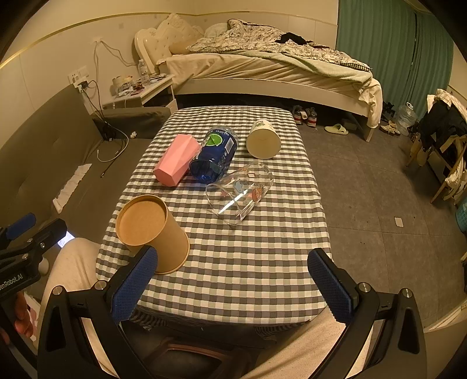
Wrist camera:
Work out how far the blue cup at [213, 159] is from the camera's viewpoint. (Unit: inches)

11.6 in

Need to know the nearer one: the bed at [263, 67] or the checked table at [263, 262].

the checked table

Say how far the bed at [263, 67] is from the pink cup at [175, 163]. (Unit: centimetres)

126.1 cm

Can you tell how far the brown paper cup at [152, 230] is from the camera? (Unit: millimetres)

193 mm

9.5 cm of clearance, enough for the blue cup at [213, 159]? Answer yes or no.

yes

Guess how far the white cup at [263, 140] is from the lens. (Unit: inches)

13.7 in

